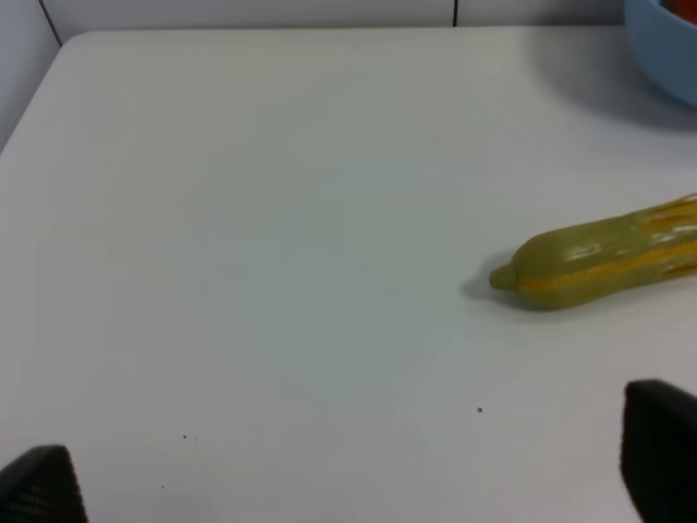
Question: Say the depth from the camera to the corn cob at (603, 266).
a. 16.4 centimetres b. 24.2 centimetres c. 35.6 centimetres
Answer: c

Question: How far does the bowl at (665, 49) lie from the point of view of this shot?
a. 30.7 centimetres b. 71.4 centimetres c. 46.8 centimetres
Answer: c

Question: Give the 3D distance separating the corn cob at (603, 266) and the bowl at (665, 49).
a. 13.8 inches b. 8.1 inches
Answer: b

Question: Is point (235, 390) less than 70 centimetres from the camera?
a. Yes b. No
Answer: a

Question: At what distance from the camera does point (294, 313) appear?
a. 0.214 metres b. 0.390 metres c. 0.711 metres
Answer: b

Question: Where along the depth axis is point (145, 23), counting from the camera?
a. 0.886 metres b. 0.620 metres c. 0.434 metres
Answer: b

